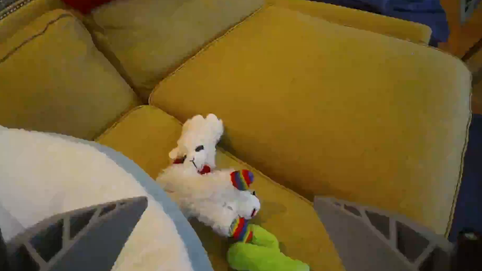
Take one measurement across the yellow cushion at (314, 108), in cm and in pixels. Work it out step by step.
True size: about 67.7 cm
Edge pixels: (176, 71), (464, 148)
Apparent size = sqrt((464 - 176)^2 + (148 - 71)^2) = 298 px
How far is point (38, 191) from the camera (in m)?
0.232
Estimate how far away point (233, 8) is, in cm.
80.3
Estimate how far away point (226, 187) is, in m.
0.350
